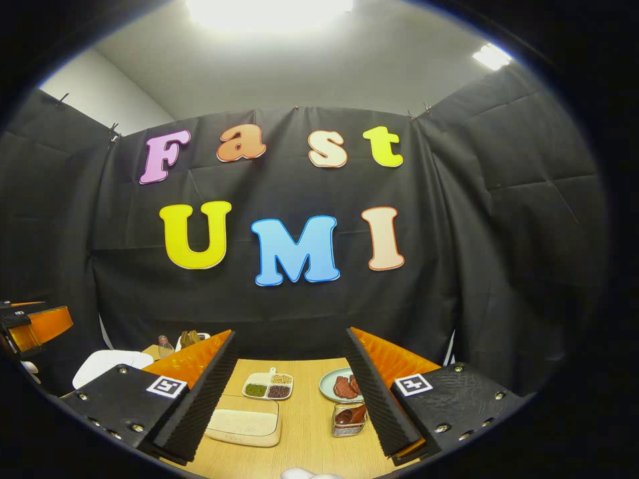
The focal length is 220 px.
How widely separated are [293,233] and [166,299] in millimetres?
672

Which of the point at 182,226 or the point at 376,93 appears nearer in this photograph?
the point at 182,226

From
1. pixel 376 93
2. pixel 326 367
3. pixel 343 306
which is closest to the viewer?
pixel 326 367

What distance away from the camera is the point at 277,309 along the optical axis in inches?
32.68

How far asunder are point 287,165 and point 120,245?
0.945 meters

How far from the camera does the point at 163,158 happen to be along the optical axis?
0.817 metres

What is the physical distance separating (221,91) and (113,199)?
151.2 centimetres

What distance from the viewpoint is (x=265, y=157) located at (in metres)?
0.910

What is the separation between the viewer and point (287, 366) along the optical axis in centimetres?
68.1

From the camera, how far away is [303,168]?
93.2 centimetres

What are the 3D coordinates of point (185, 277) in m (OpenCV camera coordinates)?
(-0.569, 0.184, 0.778)

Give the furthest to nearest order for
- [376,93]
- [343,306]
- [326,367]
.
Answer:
[376,93]
[343,306]
[326,367]

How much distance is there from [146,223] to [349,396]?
1.149 m

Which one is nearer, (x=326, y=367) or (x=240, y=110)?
(x=326, y=367)

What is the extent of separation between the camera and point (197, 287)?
0.782 metres

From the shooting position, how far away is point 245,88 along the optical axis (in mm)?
1390

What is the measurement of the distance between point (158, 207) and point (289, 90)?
1582 millimetres

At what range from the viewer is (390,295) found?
892mm

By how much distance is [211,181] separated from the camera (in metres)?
0.851

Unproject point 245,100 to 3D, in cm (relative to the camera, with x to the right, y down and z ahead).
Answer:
(-64.1, -152.0, 153.8)

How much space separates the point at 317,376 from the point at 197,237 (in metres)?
0.795

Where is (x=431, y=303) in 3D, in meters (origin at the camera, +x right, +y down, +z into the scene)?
(0.536, 0.331, 0.867)
